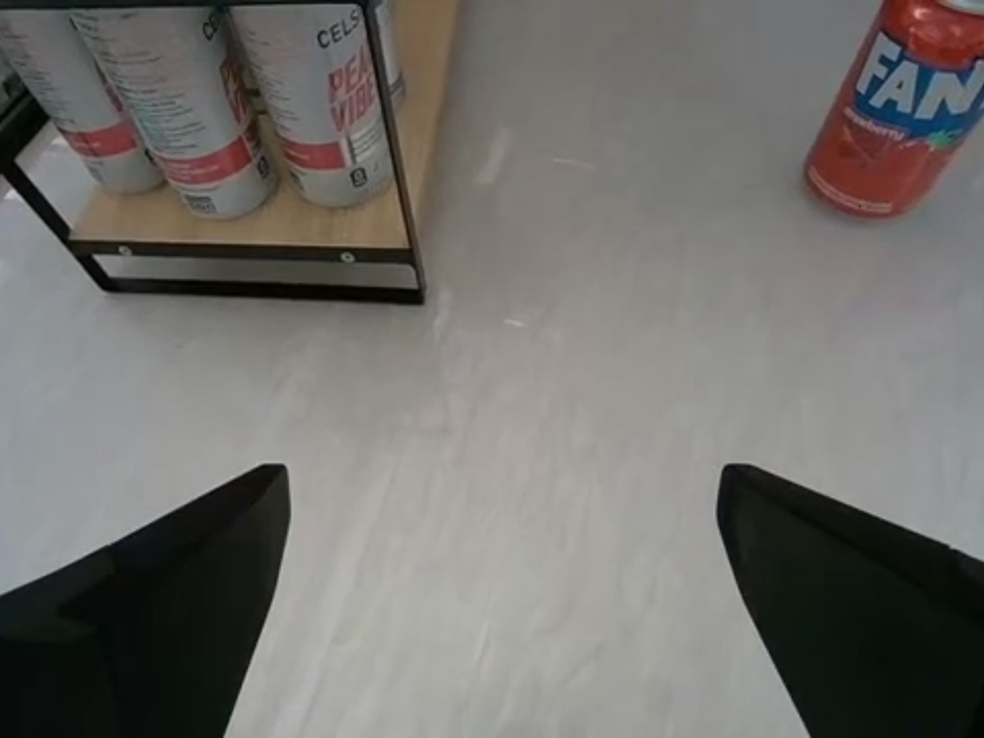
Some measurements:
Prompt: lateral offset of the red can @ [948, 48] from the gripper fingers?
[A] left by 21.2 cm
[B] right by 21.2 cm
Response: B

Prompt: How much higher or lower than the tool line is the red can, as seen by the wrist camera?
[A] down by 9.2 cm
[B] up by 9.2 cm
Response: B

